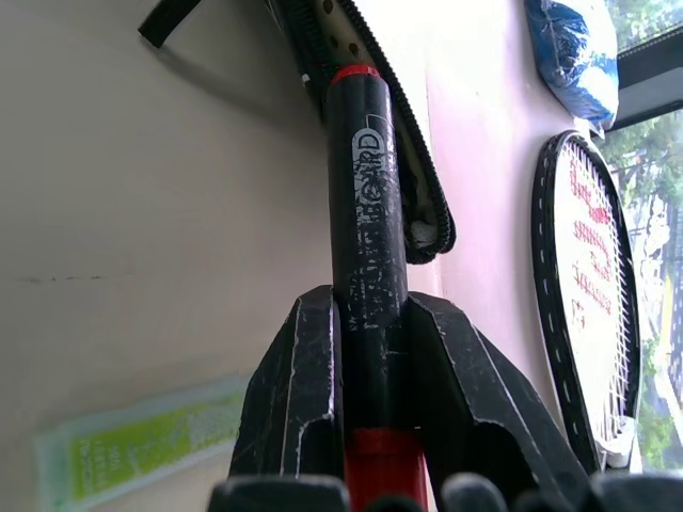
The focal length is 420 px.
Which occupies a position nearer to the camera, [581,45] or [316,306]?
[316,306]

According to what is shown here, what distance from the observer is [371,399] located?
0.077 metres

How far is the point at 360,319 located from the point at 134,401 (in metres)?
0.090

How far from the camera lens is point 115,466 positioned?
0.123 metres

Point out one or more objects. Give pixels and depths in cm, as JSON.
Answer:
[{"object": "red marker", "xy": [367, 267], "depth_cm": 9.0}]

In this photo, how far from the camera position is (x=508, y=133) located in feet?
1.268

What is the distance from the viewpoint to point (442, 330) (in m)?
0.073

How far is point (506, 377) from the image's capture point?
64mm

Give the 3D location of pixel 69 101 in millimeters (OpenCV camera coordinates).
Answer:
(-89, -52, 140)

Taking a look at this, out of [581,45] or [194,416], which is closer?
[194,416]

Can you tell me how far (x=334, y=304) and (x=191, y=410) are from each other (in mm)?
86

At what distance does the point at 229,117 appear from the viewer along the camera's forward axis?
0.578 feet

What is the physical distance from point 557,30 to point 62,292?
0.490 metres

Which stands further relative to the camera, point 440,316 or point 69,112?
point 69,112

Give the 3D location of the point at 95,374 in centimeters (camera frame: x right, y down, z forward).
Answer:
(-7.4, 3.7, 12.8)

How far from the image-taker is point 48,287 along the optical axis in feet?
0.416

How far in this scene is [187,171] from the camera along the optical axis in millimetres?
161

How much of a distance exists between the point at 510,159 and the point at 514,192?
31mm
